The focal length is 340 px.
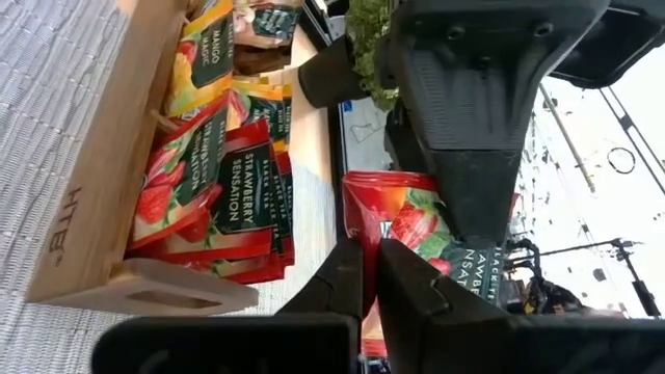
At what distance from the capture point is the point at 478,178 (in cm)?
10.8

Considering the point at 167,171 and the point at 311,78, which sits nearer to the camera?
the point at 167,171

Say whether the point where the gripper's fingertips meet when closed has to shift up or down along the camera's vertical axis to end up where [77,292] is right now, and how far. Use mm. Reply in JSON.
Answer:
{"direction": "down", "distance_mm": 21}

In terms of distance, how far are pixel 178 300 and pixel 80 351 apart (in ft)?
0.150

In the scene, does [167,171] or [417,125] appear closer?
[417,125]

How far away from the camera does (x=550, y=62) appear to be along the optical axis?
0.105 metres

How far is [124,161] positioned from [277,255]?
8.1cm

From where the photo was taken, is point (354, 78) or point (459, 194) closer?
point (459, 194)

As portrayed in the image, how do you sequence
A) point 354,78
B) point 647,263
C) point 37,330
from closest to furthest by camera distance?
point 37,330 → point 354,78 → point 647,263

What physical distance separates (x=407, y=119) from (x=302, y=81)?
0.311m

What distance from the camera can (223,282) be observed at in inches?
5.83

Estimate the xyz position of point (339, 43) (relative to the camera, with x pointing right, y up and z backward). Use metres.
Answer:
(0.006, 0.184, -0.423)

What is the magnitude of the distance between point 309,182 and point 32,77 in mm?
270

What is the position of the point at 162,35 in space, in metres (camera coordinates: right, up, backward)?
(-0.097, 0.087, -0.189)

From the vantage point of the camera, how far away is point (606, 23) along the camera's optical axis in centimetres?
15.7

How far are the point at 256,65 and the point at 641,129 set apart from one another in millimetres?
4485

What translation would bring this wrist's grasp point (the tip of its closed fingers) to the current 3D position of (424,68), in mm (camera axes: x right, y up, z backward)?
(19, 58, -1)

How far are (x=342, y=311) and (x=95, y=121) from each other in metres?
0.187

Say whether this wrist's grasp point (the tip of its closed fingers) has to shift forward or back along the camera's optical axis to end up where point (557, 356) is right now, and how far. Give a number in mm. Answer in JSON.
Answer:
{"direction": "back", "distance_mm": 73}

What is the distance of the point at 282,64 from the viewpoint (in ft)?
0.768

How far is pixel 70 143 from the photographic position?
0.556 ft

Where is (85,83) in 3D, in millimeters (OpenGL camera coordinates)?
(-138, 59, -186)

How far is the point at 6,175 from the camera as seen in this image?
14.3 centimetres

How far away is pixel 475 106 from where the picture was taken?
109 mm

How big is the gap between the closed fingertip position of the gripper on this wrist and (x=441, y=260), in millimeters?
25

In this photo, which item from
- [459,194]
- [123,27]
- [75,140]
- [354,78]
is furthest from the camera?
[354,78]

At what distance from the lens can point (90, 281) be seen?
0.408 ft
